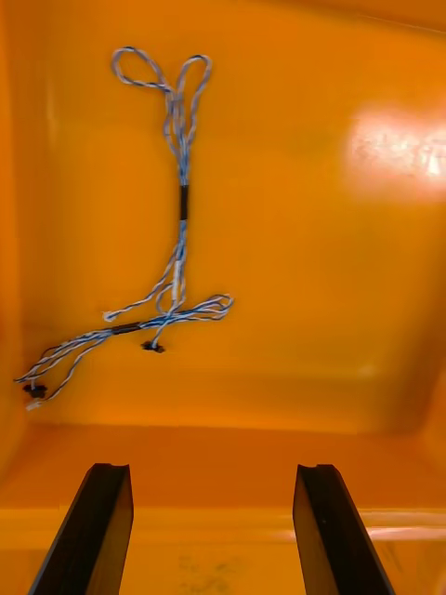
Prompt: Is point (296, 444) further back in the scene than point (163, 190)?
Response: Yes.

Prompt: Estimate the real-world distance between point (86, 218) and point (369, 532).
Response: Approximately 0.265 meters.

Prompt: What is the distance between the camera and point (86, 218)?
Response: Approximately 0.211 meters.

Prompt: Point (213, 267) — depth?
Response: Approximately 0.228 meters.

